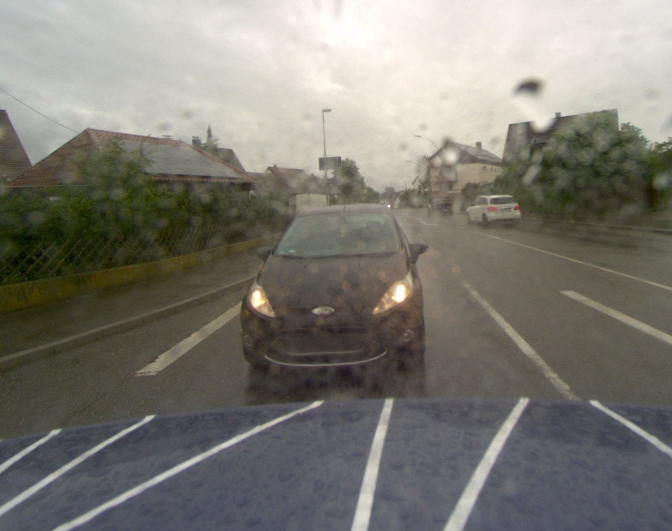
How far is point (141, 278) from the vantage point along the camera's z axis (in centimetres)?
832

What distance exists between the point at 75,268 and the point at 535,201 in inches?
926

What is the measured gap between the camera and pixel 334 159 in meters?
27.7

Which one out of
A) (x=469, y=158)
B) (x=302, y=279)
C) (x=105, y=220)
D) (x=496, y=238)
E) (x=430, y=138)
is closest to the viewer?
(x=302, y=279)

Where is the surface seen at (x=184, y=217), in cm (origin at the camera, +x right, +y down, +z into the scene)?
(-351, -122, 1010)

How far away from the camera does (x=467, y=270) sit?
8665 mm

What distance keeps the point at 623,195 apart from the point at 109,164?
22.2m

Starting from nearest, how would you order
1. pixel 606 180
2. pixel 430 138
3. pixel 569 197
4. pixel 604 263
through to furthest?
1. pixel 604 263
2. pixel 606 180
3. pixel 569 197
4. pixel 430 138

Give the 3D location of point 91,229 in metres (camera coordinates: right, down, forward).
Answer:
(-4.15, -0.70, 7.60)

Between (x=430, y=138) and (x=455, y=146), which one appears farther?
(x=455, y=146)

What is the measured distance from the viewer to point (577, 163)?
19349mm

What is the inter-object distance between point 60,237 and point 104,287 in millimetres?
1095

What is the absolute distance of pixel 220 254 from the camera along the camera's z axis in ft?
35.5

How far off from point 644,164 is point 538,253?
12881mm

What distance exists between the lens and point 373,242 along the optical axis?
515 cm

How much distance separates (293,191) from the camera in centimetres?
3792

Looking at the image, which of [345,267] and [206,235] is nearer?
[345,267]

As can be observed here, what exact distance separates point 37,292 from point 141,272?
1658 millimetres

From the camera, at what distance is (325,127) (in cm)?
2731

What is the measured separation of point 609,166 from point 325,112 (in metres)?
18.3

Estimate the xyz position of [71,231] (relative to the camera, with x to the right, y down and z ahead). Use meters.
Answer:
(-4.47, -0.66, 7.62)

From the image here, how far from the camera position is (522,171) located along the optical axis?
25.2 metres
